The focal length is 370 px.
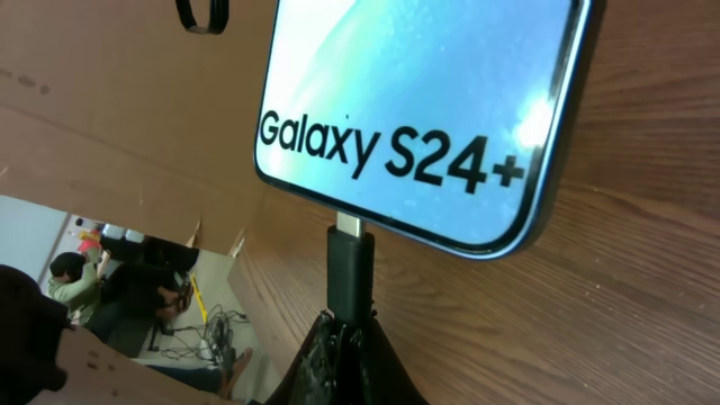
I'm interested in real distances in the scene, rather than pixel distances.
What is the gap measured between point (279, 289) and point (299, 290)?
0.069m

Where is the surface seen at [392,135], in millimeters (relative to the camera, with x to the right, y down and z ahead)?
(7, -13, 73)

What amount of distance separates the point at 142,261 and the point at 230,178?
9.612ft

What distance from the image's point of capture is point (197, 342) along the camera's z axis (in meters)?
2.794

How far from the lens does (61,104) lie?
0.631 m

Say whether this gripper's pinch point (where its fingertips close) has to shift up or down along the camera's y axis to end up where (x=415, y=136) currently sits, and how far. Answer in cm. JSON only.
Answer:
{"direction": "up", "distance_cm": 4.7}

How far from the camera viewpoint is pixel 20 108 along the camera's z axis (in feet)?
1.985

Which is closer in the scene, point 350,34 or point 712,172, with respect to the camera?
point 350,34

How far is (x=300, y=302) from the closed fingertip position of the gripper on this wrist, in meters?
0.553

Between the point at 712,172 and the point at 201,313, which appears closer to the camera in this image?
the point at 712,172

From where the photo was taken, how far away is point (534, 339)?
33.3 centimetres

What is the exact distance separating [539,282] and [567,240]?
0.048 meters

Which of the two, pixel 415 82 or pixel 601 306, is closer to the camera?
pixel 415 82

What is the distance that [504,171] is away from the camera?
6.1cm

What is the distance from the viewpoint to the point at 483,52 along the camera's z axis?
6.3 cm

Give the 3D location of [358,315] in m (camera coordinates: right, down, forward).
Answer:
(0.000, 0.027, 0.084)

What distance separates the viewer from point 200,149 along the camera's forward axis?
0.770 meters

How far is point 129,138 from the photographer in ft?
2.287

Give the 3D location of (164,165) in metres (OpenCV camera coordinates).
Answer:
(-0.392, -0.071, 0.742)

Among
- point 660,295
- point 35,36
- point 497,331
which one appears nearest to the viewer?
point 660,295

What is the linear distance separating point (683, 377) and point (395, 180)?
31.5 cm

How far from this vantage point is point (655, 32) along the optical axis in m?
0.343

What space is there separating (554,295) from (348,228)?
318 millimetres

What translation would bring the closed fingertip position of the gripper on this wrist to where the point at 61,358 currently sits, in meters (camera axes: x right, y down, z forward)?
(-0.182, 0.062, 0.128)

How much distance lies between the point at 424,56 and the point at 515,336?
0.347 metres

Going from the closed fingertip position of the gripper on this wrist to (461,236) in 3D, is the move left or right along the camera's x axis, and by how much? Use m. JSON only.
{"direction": "right", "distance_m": 0.019}

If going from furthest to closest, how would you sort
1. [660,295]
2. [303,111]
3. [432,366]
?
[432,366]
[660,295]
[303,111]
